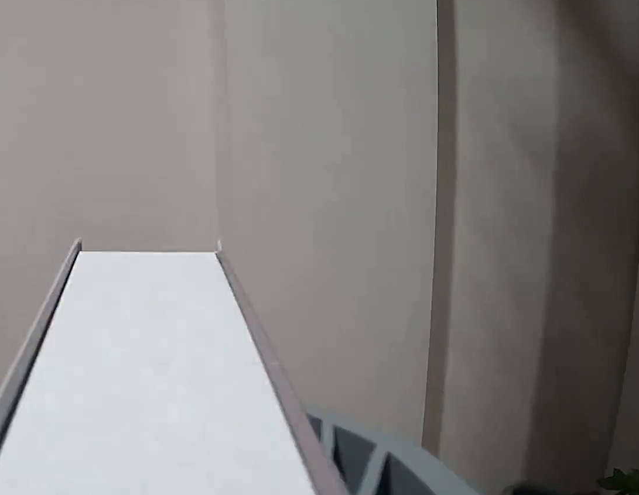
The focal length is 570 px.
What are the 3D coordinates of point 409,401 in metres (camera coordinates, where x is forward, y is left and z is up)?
(1.549, -0.241, -0.395)

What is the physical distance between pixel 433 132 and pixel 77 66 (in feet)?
2.926

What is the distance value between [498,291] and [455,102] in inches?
22.01

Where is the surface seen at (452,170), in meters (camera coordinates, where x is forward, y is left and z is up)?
(1.674, -0.371, 0.212)

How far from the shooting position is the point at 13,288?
139.5 centimetres

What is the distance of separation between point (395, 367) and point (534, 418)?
0.660 meters

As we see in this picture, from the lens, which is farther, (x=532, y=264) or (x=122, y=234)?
(x=532, y=264)

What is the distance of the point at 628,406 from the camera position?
192.7 centimetres

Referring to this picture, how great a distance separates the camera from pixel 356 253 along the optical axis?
56.43 inches

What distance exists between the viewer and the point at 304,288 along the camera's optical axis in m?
1.413

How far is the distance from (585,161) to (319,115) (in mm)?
890

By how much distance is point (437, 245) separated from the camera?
1.702m

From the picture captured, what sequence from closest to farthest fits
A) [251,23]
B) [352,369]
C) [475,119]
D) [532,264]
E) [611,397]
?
[251,23], [352,369], [475,119], [532,264], [611,397]

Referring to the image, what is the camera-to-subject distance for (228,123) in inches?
51.05

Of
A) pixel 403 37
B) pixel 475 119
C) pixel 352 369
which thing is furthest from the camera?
pixel 475 119

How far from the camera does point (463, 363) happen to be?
5.887 ft

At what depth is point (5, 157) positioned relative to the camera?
1.324 meters

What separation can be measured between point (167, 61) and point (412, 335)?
92.9 centimetres

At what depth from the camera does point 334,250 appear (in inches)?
55.78

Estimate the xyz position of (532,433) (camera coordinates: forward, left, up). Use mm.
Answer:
(1915, -683, -584)

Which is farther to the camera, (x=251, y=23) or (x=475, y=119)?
(x=475, y=119)

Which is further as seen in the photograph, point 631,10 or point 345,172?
point 631,10

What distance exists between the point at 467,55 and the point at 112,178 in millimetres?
1014
